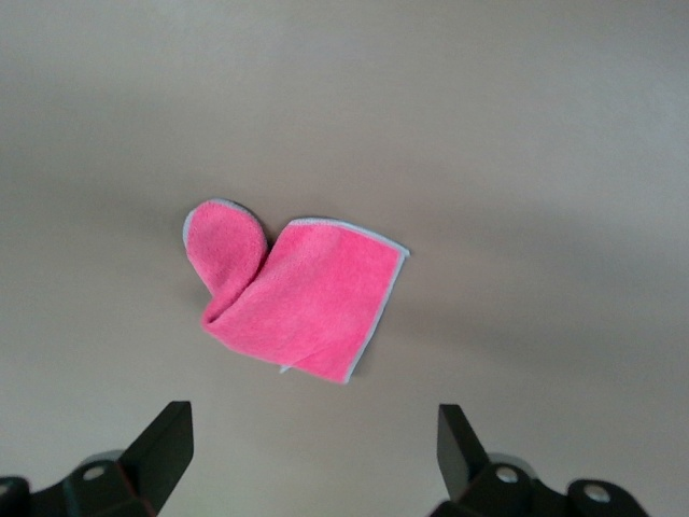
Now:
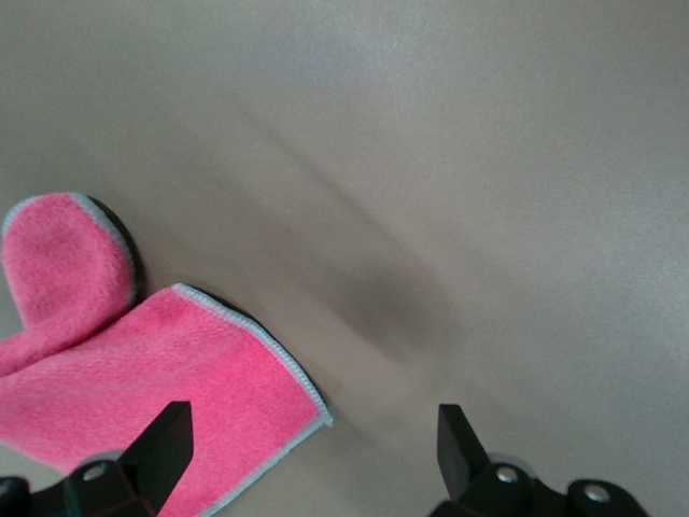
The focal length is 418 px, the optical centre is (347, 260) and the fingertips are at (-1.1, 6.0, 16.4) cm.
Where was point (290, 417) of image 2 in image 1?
[385, 265]
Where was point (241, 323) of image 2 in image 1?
[337, 224]
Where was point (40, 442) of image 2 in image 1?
[262, 337]
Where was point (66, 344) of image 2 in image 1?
[249, 280]
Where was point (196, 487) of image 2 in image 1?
[350, 335]
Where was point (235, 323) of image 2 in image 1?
[333, 226]
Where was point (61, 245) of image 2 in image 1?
[218, 230]
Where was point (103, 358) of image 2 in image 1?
[272, 279]
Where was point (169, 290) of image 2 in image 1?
[289, 225]
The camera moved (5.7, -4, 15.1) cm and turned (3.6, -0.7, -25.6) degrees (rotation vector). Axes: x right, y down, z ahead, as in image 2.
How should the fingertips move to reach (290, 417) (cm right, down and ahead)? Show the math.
Same point in image 1: (385, 265)
Lens distortion: small
Without the rotation = (385, 265) rotated by (-3.6, 0.7, 25.6) degrees = (378, 308)
Parallax in y = 308 - 417 = -109 px
Pixels from centre = 308 - 260 = 48 px
Depth = (focal length * move down - pixels from centre * move ahead) / parallax = (418 * (-4) - 48 * 15.1) / (-109) = (-1672 - 724.8) / (-109) = -2396.8 / (-109) = 22.0 cm
Right of the camera = (x - centre x) * depth / focal length = (290 - 347) * 22.0 / 418 = -3.0 cm
Down from the camera = (y - centre y) * depth / focal length = (417 - 260) * 22.0 / 418 = 8.3 cm
From the fingertips = (right, down, depth) - fingertips = (-3.0, 8.3, 22.0) - (-1.1, 6.0, 16.4) = (-1.9, 2.3, 5.6) cm
Between the fingers? no
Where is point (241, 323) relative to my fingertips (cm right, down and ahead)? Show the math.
Same point in image 1: (337, 224)
Lens distortion: small
Without the rotation = (337, 224) rotated by (-3.6, 0.7, 25.6) degrees = (353, 250)
Parallax in x = 353 - 241 = 112 px
Pixels from centre = 353 - 347 = 6 px
Depth = (focal length * move right - pixels from centre * move ahead) / parallax = (418 * 5.7 - 6 * 15.1) / 112 = (2382.6 - 90.6) / 112 = 2292 / 112 = 20.5 cm
Right of the camera = (x - centre x) * depth / focal length = (241 - 347) * 20.5 / 418 = -5.2 cm
Down from the camera = (y - centre y) * depth / focal length = (323 - 260) * 20.5 / 418 = 3.1 cm
From the fingertips = (right, down, depth) - fingertips = (-5.2, 3.1, 20.5) - (-1.1, 6.0, 16.4) = (-4.1, -2.9, 4.1) cm
Between the fingers? no
